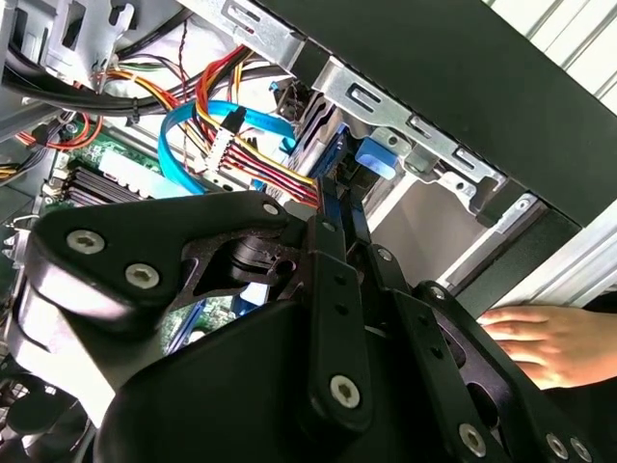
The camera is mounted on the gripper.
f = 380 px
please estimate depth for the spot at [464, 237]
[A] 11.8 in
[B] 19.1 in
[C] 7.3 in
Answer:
[C] 7.3 in
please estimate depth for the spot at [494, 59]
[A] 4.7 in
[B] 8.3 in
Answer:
[A] 4.7 in
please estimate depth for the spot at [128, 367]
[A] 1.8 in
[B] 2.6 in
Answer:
[B] 2.6 in
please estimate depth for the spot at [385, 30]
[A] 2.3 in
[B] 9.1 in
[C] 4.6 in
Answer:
[C] 4.6 in
